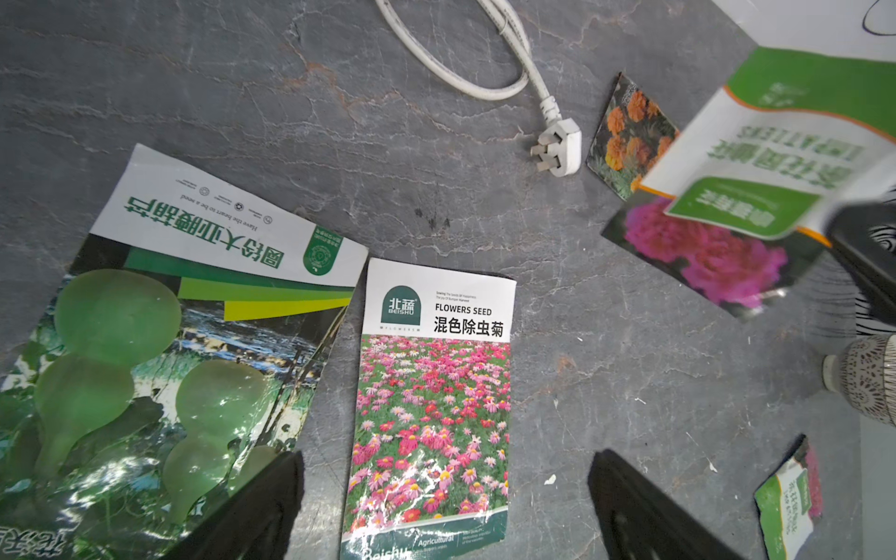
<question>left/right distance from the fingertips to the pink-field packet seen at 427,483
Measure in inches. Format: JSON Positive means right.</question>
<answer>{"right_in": -0.4}</answer>
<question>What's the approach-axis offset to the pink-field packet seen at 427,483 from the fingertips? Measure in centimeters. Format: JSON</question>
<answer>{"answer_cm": 6.1}</answer>
